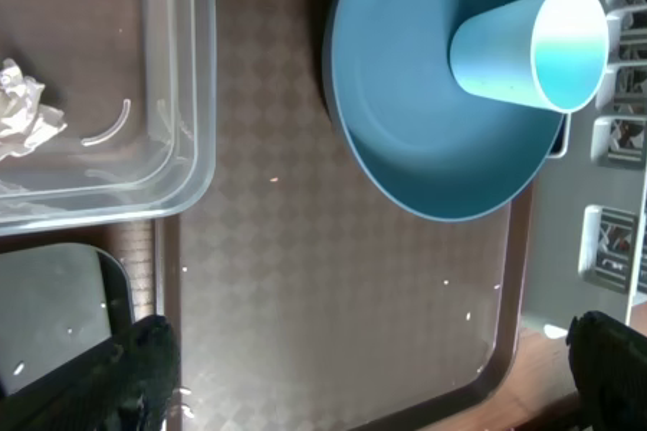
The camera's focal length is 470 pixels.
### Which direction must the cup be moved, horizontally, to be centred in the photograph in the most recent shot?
Left.

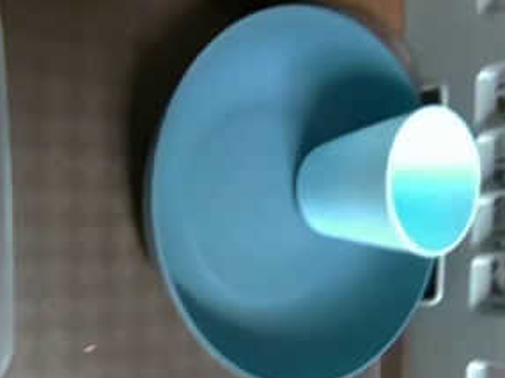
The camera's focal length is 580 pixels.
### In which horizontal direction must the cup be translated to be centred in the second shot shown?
Left.

